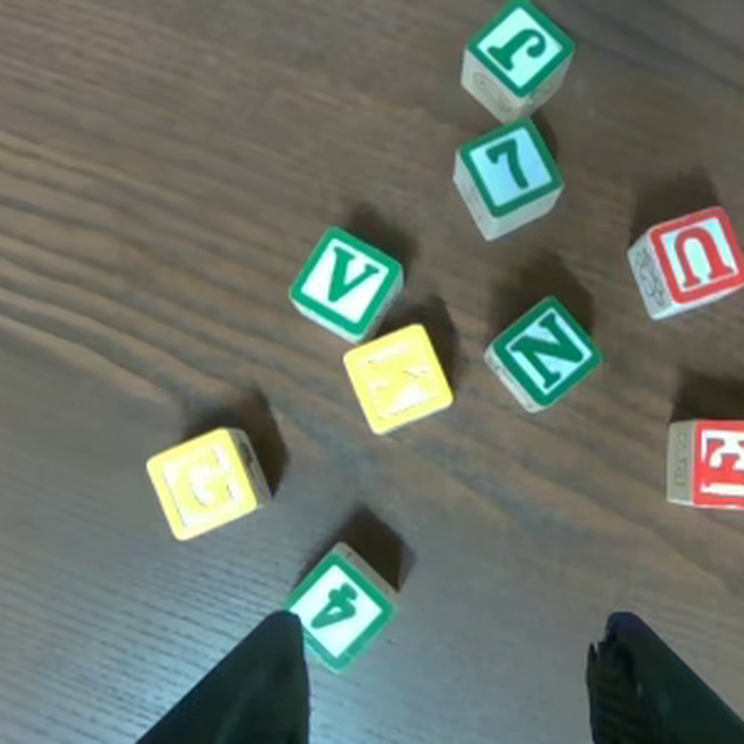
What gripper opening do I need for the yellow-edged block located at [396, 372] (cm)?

approximately 3.1 cm

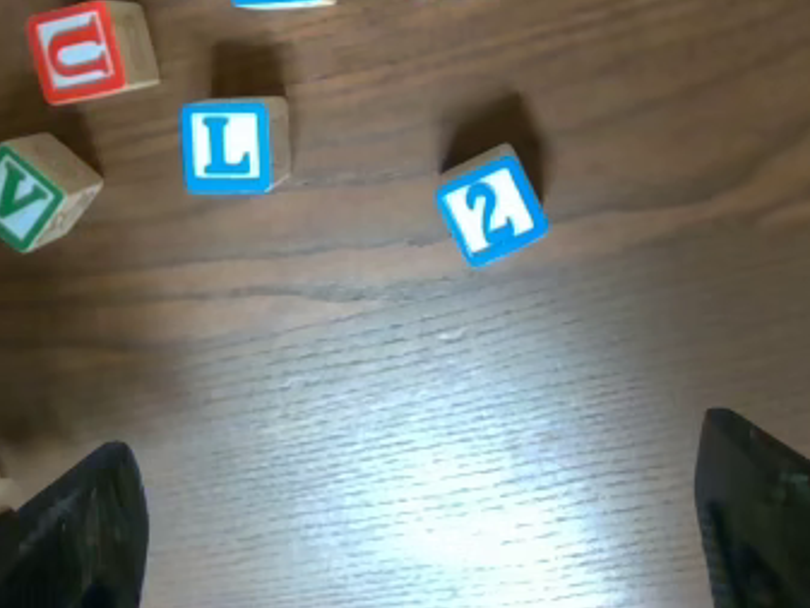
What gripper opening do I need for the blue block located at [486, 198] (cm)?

approximately 2.9 cm

